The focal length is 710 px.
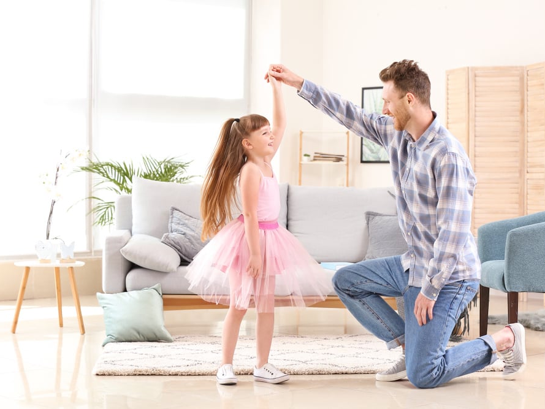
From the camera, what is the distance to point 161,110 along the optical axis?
272 inches

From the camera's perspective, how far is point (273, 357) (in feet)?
11.1

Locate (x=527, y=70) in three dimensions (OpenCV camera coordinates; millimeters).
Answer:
(2173, -1144, 6042)

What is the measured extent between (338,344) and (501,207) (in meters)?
2.89

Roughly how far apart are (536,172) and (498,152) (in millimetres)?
366

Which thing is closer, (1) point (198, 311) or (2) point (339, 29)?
(1) point (198, 311)

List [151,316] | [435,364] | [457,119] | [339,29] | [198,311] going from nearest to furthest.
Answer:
[435,364] < [151,316] < [198,311] < [457,119] < [339,29]

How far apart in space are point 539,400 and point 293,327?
6.63ft

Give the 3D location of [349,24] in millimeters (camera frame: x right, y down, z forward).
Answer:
(808, -1886, 7419)

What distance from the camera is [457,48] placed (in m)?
6.70

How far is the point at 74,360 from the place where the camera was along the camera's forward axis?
3.39 meters

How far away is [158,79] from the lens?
22.6ft

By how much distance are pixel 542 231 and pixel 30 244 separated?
4.30 metres

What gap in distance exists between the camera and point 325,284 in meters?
3.19

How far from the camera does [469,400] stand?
269 centimetres

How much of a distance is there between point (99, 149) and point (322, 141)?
2.32m

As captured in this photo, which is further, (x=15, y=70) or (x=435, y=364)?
(x=15, y=70)

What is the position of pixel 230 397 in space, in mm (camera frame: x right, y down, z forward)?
(-158, 731, 2691)

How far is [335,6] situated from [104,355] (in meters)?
5.24

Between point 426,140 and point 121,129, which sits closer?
point 426,140

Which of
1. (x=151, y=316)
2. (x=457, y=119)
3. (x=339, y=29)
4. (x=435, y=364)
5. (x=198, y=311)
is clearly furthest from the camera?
(x=339, y=29)

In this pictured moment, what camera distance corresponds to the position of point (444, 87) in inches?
269

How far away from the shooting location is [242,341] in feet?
12.7
